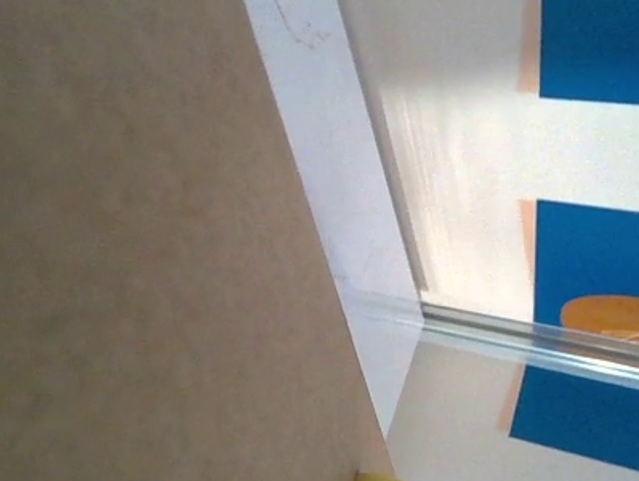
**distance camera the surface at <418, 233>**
0.699m

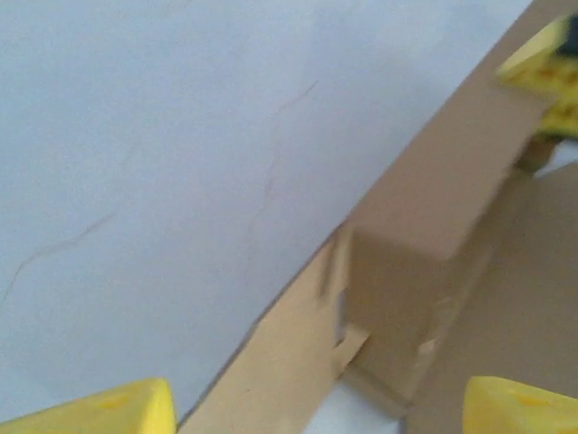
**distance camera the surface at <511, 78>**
0.235m

